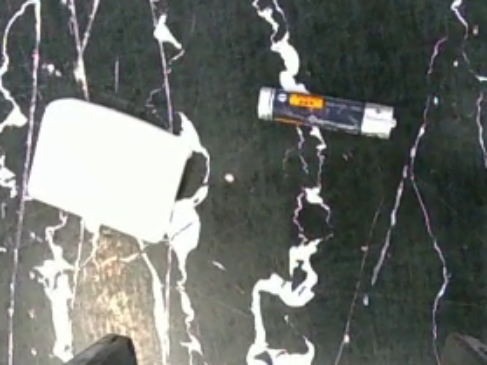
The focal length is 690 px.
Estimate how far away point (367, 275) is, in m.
0.228
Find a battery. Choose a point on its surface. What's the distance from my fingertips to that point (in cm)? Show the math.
Where the fingertips would meet: pixel (290, 357), depth ≈ 14.9 cm
Battery: pixel (285, 107), depth ≈ 21.4 cm
Forward = object depth − fingertip depth = 21.4 − 14.9 = 6.5 cm
Right of the fingertips ≈ -0.2 cm
Down from the fingertips ≈ -6.9 cm
Distance = √(forward² + right² + down²) = √(6.5² + (-0.2)² + (-6.9)²) = 9.5 cm
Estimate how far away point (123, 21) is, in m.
0.222
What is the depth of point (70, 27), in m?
0.223
